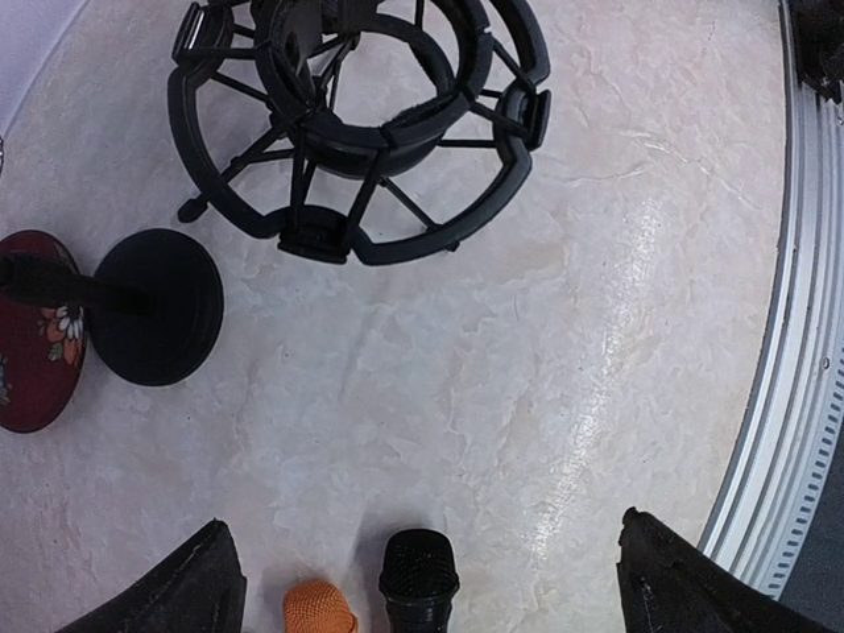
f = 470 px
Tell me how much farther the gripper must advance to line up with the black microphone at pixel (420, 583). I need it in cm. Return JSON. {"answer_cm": 8.8}
